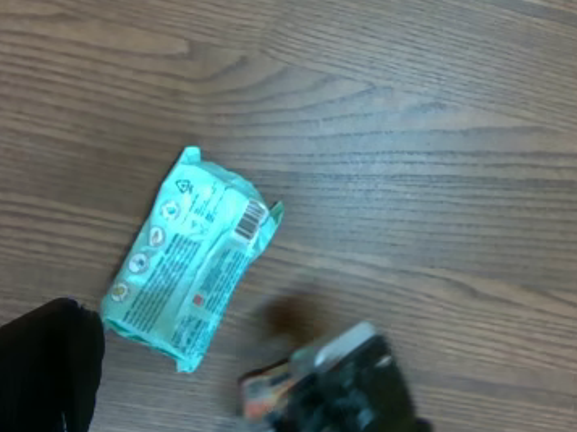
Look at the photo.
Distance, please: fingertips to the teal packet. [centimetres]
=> 25.2 centimetres
